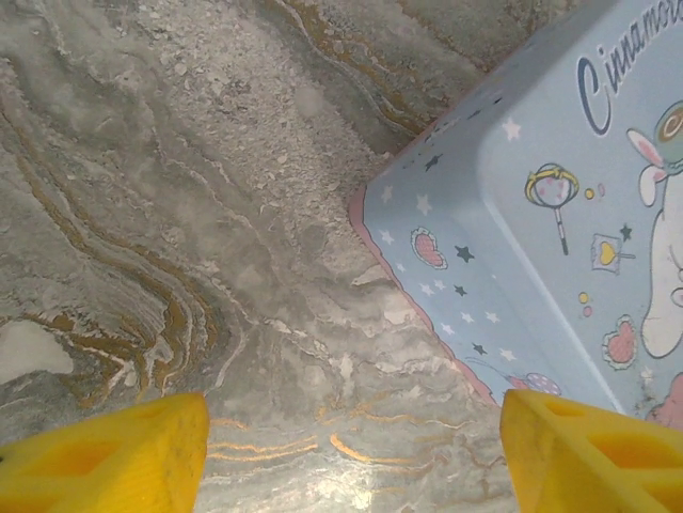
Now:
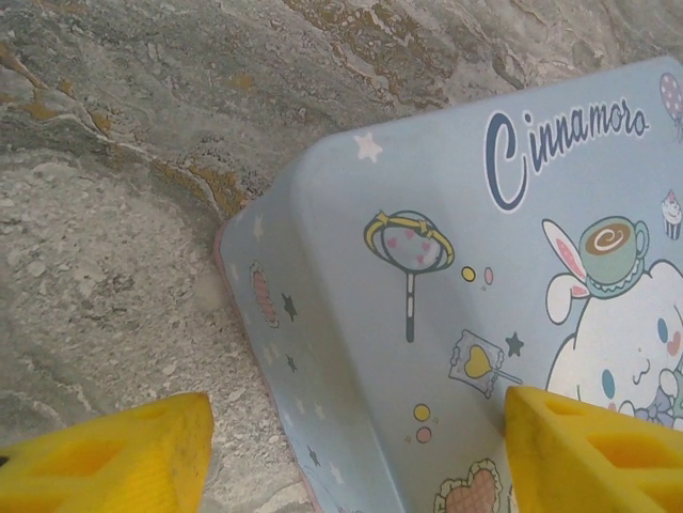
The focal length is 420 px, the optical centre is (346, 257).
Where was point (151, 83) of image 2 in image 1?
out of view
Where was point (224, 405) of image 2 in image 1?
[325, 193]
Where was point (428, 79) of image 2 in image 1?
out of view
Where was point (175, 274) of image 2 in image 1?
[280, 84]
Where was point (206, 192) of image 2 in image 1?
[297, 20]
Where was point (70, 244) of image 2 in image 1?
[202, 52]
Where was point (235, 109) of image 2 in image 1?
out of view
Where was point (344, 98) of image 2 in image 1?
out of view
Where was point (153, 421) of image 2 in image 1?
on the gripper
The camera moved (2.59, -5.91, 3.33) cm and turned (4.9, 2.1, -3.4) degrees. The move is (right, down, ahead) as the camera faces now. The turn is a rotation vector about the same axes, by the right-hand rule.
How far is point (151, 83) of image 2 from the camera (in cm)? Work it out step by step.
Match in image 1: out of view, so can't triangulate
Estimated depth ≈ 13.3 cm
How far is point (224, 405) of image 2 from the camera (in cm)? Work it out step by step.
Match in image 1: (325, 193)
Lens distortion: small
Without the rotation = (325, 193) rotated by (-4.9, -2.1, 3.4) degrees = (313, 228)
Disparity in y = 228 − 405 = -177 px
Pixels from centre = 228 − 257 = -29 px
Depth = (focal length × move down − pixels from centre × move ahead) / disparity = (420 × (-5.91) − (-29) × 3.33) / (-177) = (-2482.2 − (-96.57)) / (-177) = -2385.63 / (-177) = 13.5 cm
